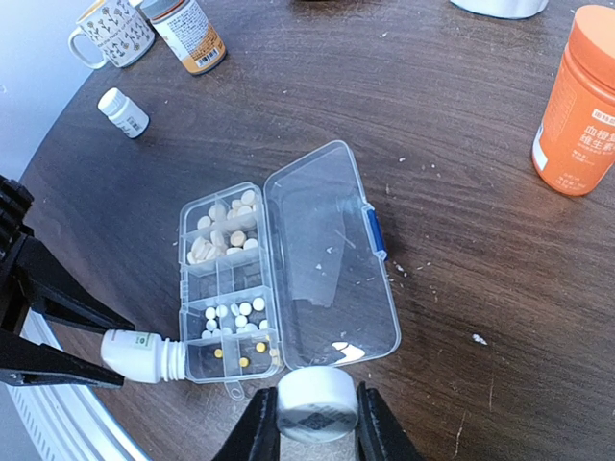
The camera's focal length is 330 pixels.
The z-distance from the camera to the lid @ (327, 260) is 199 mm.
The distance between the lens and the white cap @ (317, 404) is 77 mm.
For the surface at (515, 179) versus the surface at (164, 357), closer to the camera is the surface at (164, 357).
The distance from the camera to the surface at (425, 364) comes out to 157 mm.
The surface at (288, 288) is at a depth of 198 mm.
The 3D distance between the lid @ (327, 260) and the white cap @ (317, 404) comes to 125 mm.
